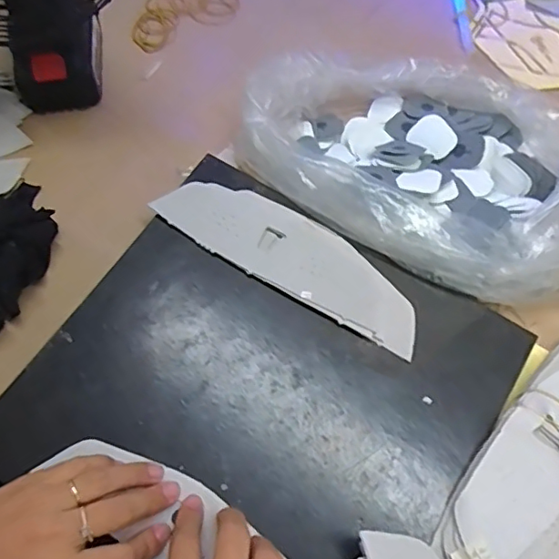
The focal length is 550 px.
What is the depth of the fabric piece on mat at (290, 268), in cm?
43.6
